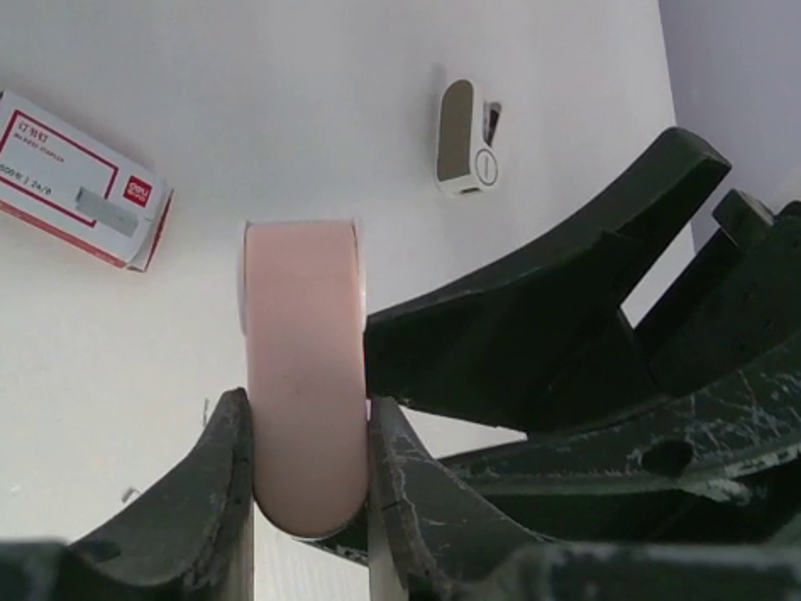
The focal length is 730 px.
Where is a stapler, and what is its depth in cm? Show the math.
Location: (302, 339)
Edge pixels: (301, 222), (307, 537)
Span in pixels = √((307 − 301)² + (537 − 222)²) = 315 px
Real span ≈ 6.0 cm
Depth = focal length × real span / span in pixels = 730 × 6.0 / 315 = 13.9 cm
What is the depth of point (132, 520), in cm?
8.6
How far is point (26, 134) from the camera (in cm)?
26.1
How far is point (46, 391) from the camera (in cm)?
27.7
